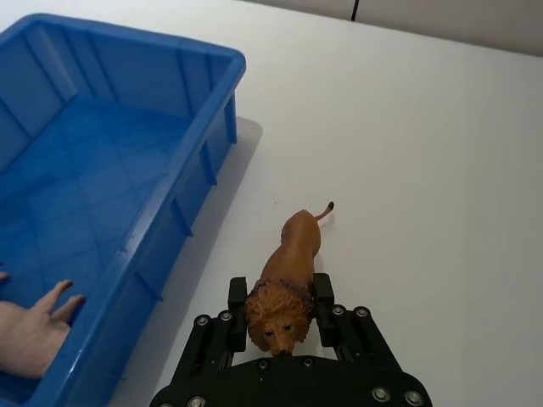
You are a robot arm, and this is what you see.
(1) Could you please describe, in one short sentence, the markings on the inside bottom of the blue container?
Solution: It has a faint grid of crossing lines.
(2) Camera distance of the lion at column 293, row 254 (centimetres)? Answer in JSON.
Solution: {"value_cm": 17.4}
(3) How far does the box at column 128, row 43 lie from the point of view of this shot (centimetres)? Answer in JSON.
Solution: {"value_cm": 25.1}
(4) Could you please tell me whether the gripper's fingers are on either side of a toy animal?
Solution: Yes, they are.
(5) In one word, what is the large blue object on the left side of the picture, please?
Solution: Bin
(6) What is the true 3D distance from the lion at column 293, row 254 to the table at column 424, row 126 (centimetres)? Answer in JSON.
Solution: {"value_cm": 20.8}
